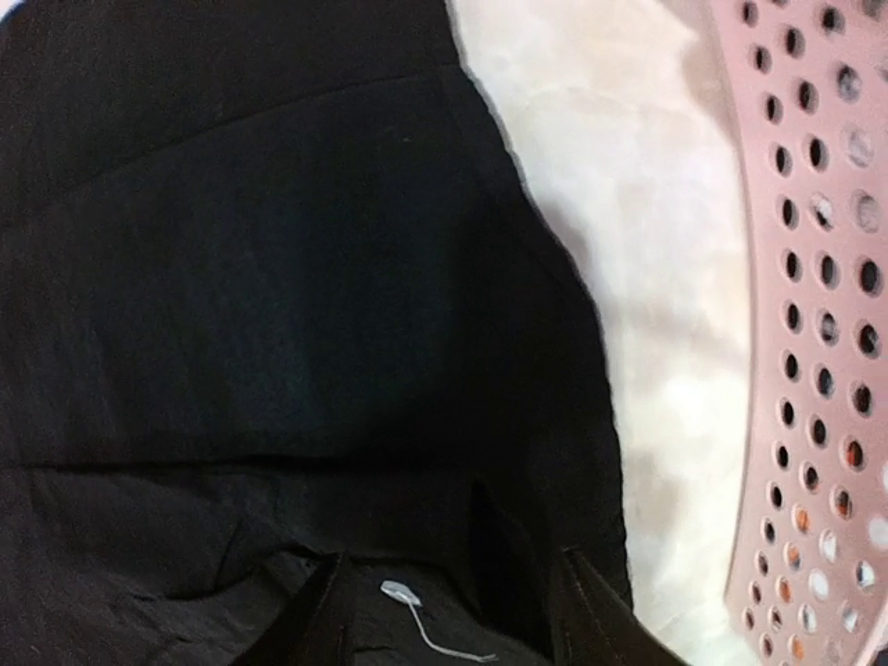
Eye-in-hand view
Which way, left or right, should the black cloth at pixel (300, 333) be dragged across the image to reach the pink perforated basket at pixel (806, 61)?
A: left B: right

B

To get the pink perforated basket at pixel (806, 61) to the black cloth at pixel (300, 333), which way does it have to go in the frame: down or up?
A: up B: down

B

